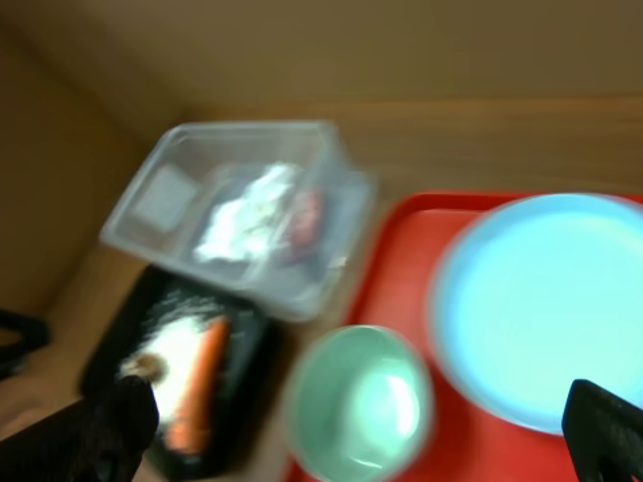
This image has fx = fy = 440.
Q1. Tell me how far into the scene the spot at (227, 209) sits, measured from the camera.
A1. 22.6 inches

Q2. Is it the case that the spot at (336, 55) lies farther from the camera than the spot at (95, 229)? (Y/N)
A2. N

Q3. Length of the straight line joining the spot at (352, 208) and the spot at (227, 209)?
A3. 7.0 inches

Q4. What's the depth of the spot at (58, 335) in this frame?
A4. 28.8 inches

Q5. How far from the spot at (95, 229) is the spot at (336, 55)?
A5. 22.6 inches

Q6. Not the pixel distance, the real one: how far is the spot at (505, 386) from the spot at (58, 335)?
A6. 27.6 inches

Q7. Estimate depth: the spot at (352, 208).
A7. 19.2 inches

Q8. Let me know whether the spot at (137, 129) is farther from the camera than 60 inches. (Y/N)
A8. N

